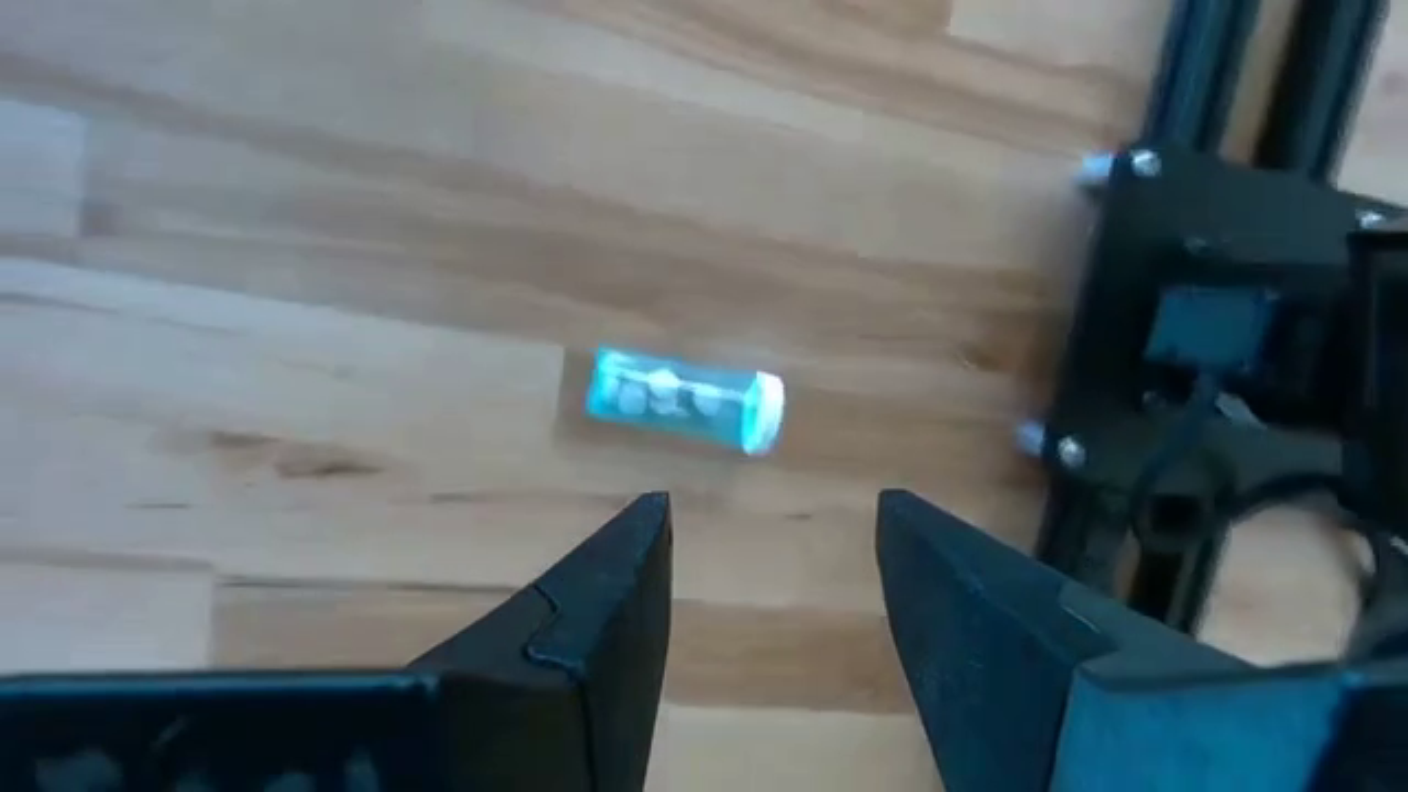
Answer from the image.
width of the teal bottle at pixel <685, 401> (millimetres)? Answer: My estimate is 26 millimetres.
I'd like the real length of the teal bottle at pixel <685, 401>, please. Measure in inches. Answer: About 2.7 inches, I think.
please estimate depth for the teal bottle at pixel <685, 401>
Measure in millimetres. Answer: About 251 millimetres from the camera.
